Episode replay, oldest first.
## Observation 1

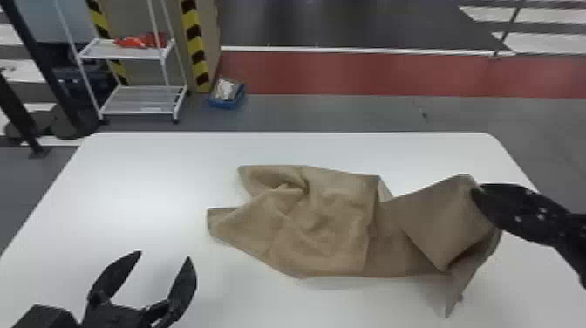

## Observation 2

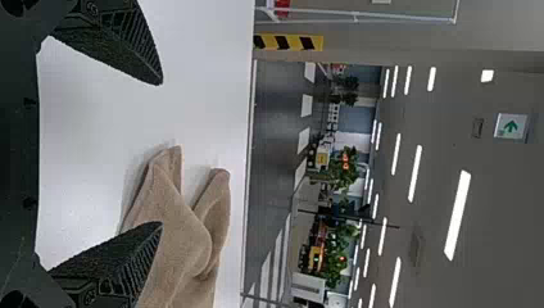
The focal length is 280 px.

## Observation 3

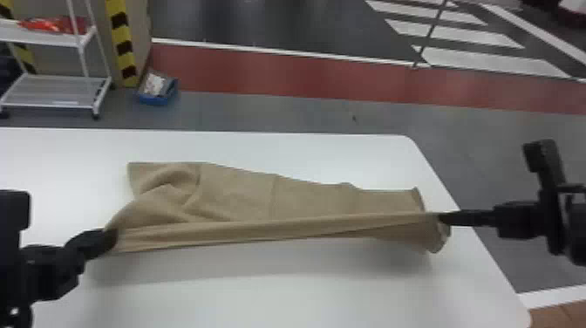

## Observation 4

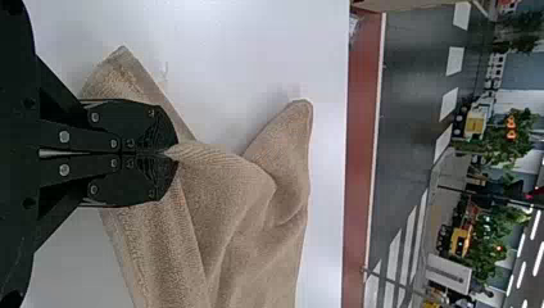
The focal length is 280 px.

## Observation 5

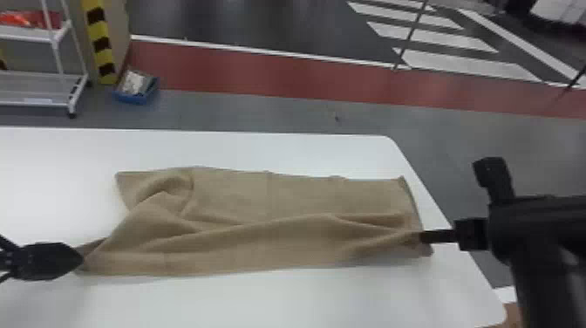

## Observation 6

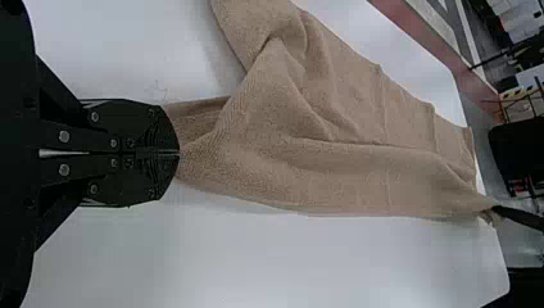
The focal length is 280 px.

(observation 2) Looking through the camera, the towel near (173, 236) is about thirty-five centimetres away.
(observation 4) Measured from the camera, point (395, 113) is three hundred thirty-eight centimetres away.
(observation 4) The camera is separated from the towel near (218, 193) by twenty-six centimetres.
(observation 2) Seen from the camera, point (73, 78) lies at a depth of twenty-two centimetres.
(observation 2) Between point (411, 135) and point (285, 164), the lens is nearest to point (285, 164).
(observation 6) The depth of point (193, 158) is twenty-three centimetres.
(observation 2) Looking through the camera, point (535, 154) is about two hundred fifty-one centimetres away.
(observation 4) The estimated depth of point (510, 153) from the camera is seven hundred twenty-eight centimetres.
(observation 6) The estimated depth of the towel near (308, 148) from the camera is thirty-one centimetres.
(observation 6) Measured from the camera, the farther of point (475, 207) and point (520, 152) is point (520, 152).
